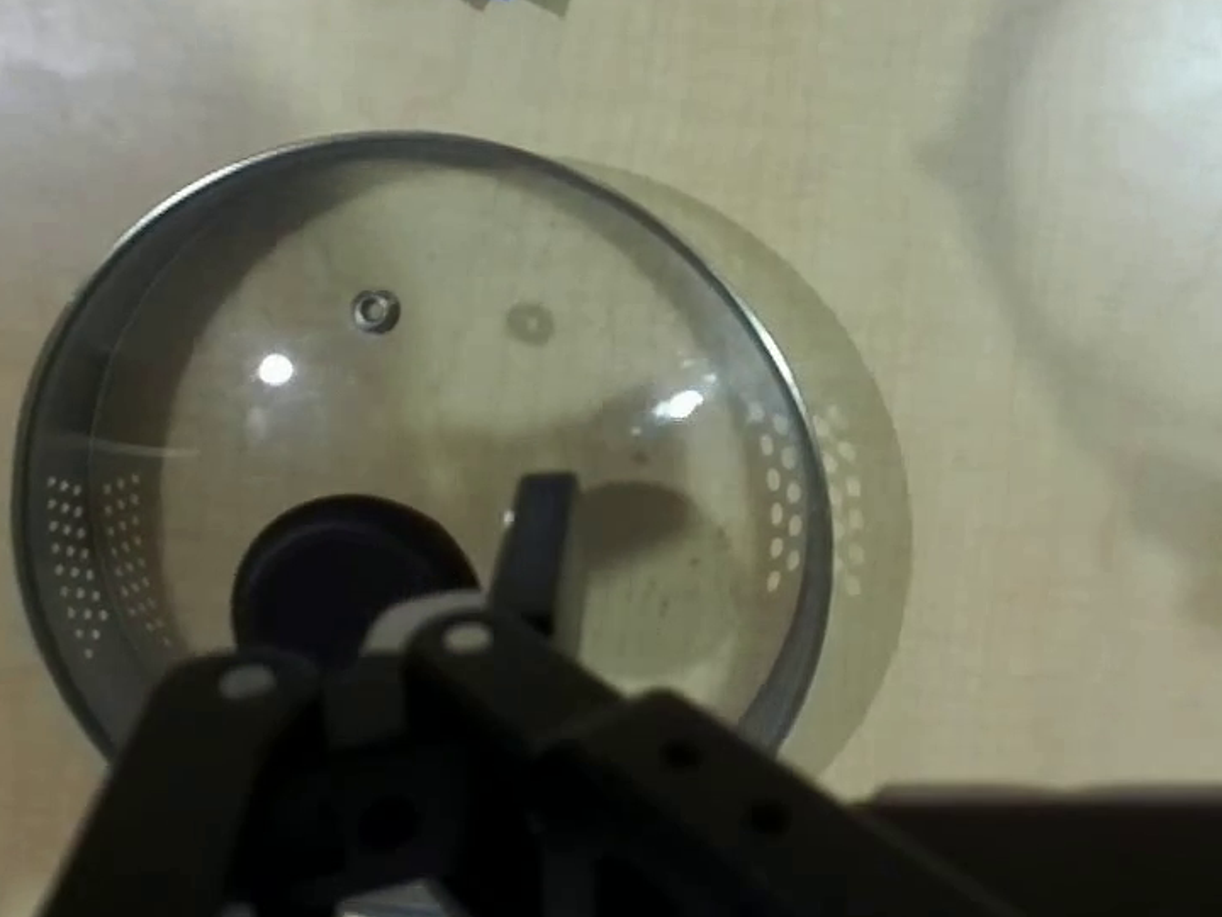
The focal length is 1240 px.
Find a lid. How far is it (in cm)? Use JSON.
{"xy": [401, 325], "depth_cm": 33.1}
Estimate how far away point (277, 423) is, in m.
0.34
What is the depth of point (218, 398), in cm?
33.8
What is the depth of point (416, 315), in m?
0.33
